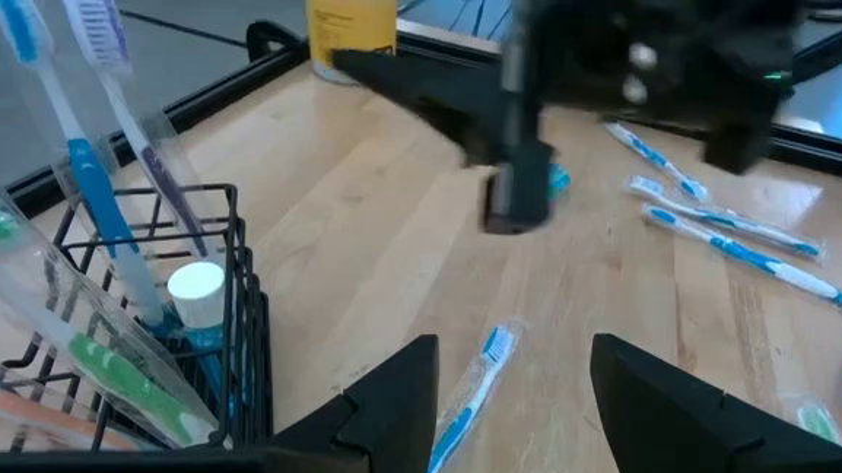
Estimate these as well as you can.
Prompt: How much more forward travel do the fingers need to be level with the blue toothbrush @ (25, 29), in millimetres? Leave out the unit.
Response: 101

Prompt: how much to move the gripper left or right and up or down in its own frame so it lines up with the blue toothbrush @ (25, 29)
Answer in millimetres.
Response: left 179 and up 79

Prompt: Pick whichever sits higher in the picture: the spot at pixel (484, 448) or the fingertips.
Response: the fingertips

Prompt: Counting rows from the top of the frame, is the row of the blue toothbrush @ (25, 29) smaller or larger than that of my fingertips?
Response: smaller

